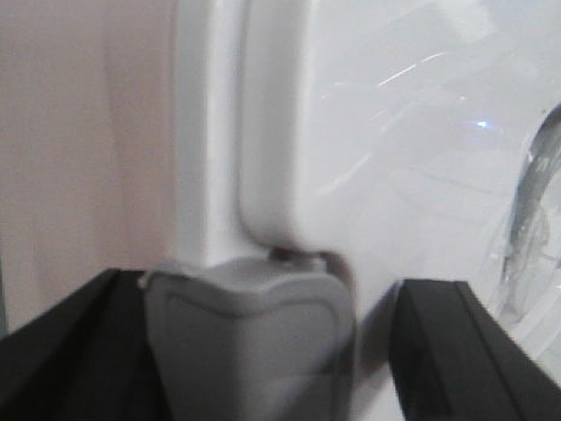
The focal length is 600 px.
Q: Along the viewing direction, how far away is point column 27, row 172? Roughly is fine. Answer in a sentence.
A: It's 125 mm away.
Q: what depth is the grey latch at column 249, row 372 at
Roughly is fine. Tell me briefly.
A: 90 mm from the camera.
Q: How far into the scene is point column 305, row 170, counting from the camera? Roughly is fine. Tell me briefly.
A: Around 90 mm.
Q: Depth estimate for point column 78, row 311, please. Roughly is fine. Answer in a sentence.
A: It's 91 mm away.
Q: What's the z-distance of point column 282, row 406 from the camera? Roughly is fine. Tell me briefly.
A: Roughly 99 mm from the viewpoint.
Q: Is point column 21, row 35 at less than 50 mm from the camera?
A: No
